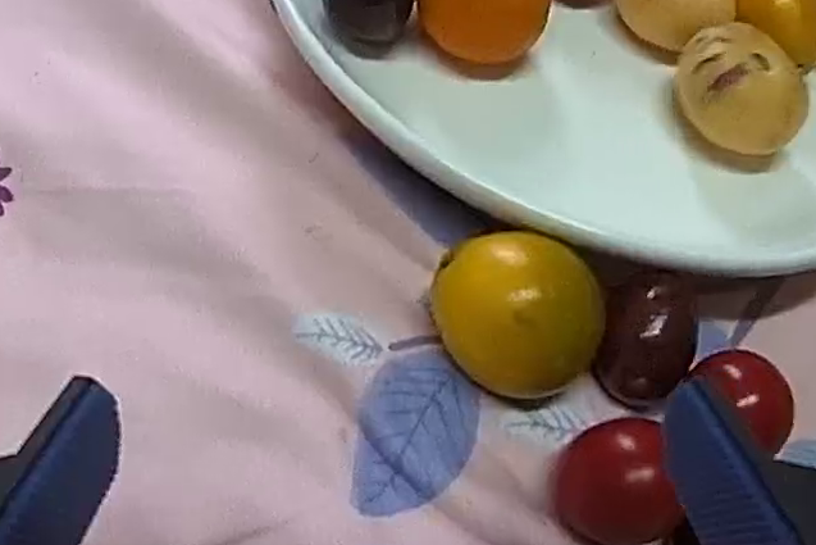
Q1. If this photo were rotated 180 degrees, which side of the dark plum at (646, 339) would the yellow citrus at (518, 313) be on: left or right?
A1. Right

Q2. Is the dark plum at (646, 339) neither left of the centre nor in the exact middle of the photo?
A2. Yes

